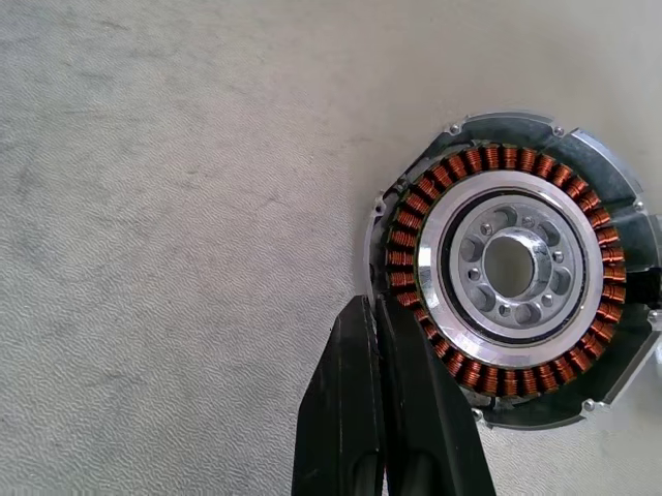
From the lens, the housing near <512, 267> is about 4.8 in away.
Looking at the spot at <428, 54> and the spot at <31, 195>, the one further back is the spot at <428, 54>.
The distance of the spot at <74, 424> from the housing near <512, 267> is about 4.8 in.
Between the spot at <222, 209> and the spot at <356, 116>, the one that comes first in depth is the spot at <222, 209>.
